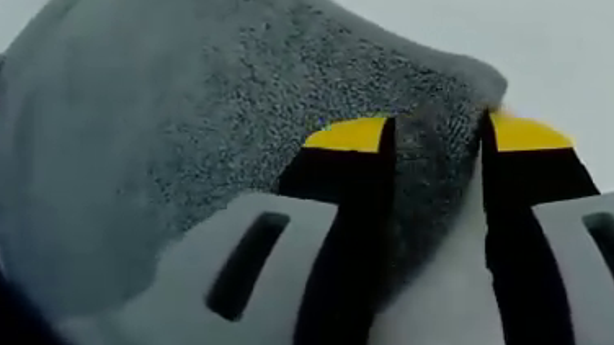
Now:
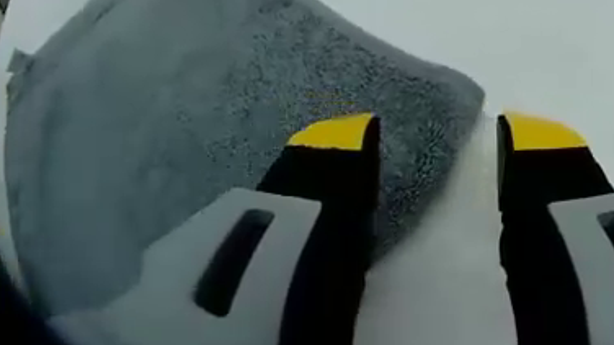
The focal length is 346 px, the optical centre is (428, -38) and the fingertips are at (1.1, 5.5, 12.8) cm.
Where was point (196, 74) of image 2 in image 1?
[179, 71]
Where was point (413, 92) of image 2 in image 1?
[429, 87]
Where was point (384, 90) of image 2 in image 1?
[397, 87]
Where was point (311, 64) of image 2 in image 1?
[310, 59]
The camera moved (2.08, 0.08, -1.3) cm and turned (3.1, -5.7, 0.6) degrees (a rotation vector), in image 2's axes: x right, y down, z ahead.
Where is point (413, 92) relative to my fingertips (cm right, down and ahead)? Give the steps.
In image 1: (429, 87)
Lens distortion: small
Corrected for the turn = (429, 87) rotated by (-3.1, 5.7, -0.6) degrees = (465, 109)
Disparity in x = 465 - 413 = 52 px
Pixels from centre = 465 - 428 = 37 px
Depth = (focal length * move right - pixels from centre * move ahead) / disparity = (346 * 2.08 - 37 * (-1.3)) / 52 = (719.68 - (-48.1)) / 52 = 767.78 / 52 = 14.8 cm
Right of the camera ≈ -0.6 cm
Down from the camera ≈ 5.9 cm
From the fingertips = (right, down, depth) - fingertips = (-0.6, 5.9, 14.8) - (1.1, 5.5, 12.8) = (-1.7, 0.4, 2.0) cm
If I closed now, would that point be between the fingertips? no
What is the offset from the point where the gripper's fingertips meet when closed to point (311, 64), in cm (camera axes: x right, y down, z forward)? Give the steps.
In image 1: (310, 59)
Lens distortion: small
Corrected for the turn = (310, 59) rotated by (-3.1, 5.7, -0.6) degrees = (347, 78)
Disparity in x = 347 - 311 = 36 px
Pixels from centre = 347 - 428 = -81 px
Depth = (focal length * move right - pixels from centre * move ahead) / disparity = (346 * 2.08 - (-81) * (-1.3)) / 36 = (719.68 - 105.3) / 36 = 614.38 / 36 = 17.1 cm
Right of the camera ≈ -6.2 cm
Down from the camera ≈ 5.5 cm
From the fingertips = (right, down, depth) - fingertips = (-6.2, 5.5, 17.1) - (1.1, 5.5, 12.8) = (-7.3, 0.0, 4.3) cm
If I closed now, would that point be between the fingertips? no
